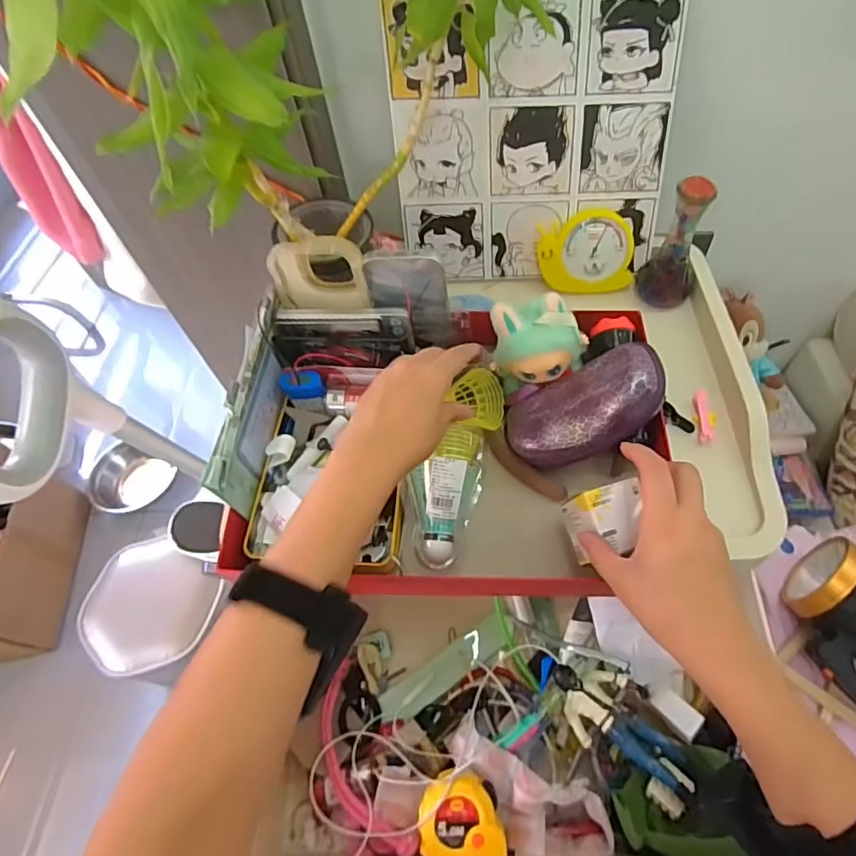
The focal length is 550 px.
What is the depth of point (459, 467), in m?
0.46
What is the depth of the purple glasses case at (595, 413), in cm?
48.3
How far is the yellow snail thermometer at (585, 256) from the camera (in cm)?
64.8
